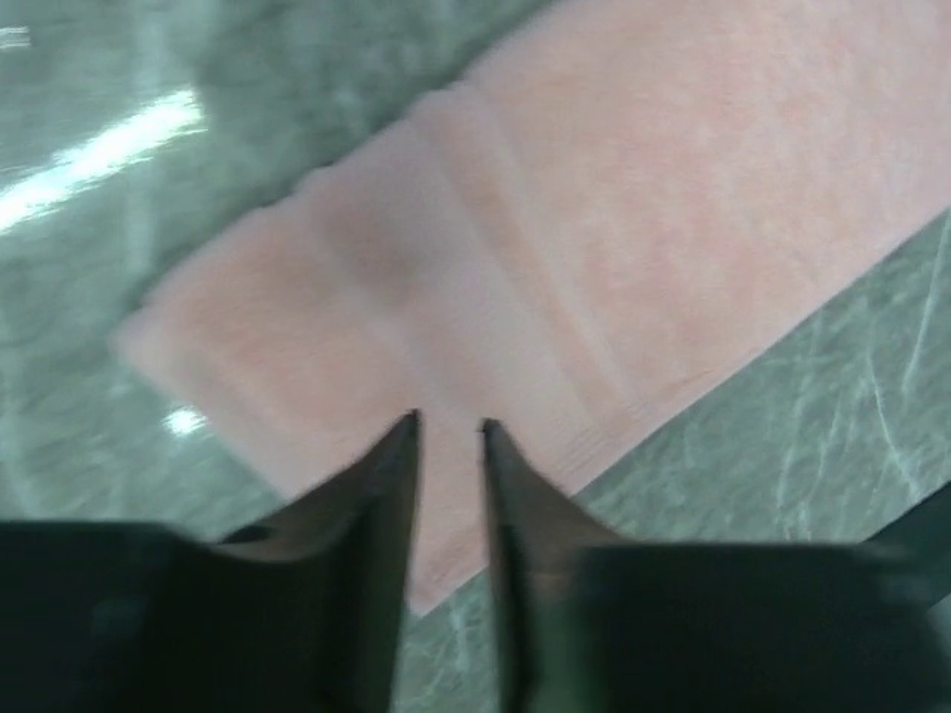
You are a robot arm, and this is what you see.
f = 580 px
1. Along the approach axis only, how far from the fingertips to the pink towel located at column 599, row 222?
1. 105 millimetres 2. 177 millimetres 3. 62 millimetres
1. 105 millimetres
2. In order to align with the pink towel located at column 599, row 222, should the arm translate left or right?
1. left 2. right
2. right
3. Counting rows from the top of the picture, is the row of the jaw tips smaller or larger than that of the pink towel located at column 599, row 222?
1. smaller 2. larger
2. larger
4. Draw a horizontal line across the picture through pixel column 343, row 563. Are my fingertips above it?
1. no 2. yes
2. yes
